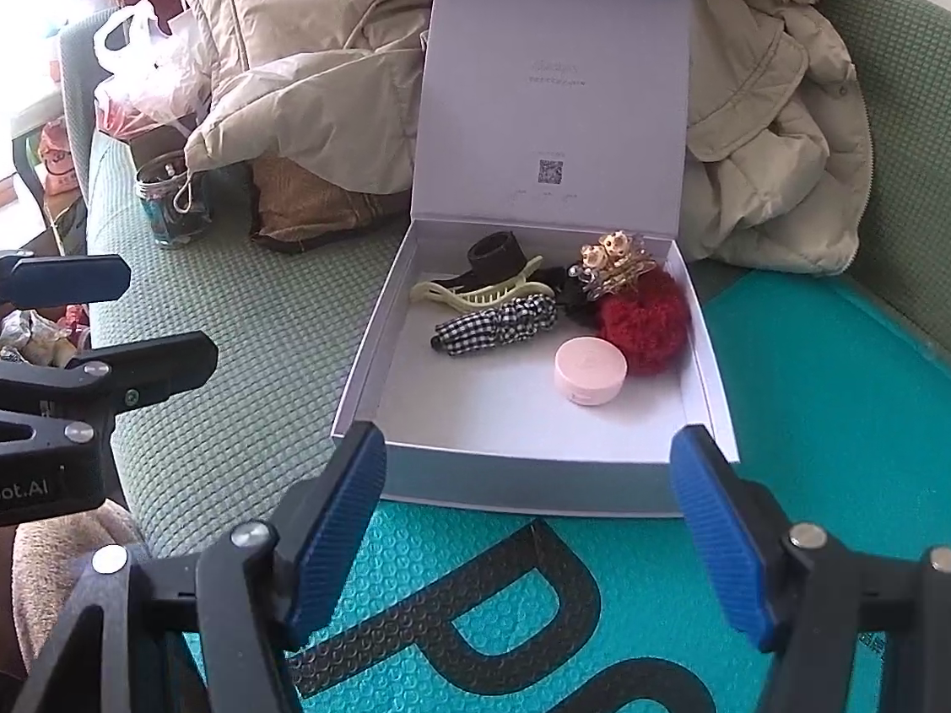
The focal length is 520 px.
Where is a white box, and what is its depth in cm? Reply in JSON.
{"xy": [560, 37], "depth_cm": 39.9}
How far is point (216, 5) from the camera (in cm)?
41.5
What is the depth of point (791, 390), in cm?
37.6
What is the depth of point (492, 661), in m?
0.22
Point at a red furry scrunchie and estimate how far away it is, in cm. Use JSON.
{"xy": [645, 322], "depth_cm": 35.1}
